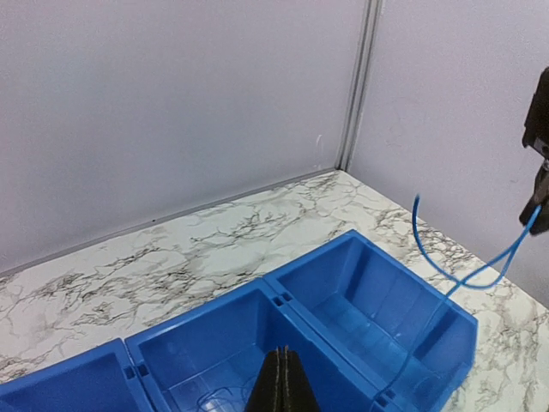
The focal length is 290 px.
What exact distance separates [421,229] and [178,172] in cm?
52.7

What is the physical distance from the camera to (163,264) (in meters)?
0.442

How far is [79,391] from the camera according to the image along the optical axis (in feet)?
0.615

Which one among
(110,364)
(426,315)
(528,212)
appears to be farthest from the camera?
(426,315)

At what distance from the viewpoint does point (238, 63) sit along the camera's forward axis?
488 mm

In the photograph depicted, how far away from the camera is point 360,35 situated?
62.3cm

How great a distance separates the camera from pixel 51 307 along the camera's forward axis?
1.084 feet

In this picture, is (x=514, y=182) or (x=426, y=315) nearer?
(x=426, y=315)

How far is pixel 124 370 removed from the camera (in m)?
0.187

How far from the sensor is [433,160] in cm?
61.6

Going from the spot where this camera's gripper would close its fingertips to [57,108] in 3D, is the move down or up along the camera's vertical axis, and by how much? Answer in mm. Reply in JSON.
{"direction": "up", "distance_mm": 210}

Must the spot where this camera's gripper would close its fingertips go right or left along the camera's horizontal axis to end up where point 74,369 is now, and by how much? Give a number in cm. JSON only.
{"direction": "left", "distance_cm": 17.4}

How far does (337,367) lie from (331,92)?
24.67 inches

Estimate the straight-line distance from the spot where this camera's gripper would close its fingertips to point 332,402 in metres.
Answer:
0.206

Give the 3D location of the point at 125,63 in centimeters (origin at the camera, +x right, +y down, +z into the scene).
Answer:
(-24.0, -23.1, 36.7)

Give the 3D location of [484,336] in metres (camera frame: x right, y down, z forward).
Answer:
(0.331, 0.201, 0.359)

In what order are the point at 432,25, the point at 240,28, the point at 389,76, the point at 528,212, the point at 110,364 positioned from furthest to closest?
1. the point at 389,76
2. the point at 432,25
3. the point at 240,28
4. the point at 110,364
5. the point at 528,212

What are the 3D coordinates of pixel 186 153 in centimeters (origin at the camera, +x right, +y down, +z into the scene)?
(-17.7, -11.1, 52.3)

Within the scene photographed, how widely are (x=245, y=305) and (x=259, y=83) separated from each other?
433 millimetres

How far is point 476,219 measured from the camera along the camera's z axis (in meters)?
0.561

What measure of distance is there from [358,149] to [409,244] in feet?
1.141

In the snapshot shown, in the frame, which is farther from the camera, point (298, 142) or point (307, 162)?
point (307, 162)

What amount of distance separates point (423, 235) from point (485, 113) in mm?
300

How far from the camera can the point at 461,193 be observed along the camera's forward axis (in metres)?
0.578

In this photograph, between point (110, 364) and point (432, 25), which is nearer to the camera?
point (110, 364)

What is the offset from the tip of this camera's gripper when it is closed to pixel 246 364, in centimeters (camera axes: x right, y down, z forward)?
(-4.1, 13.1, 22.4)

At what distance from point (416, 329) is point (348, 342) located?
91 millimetres
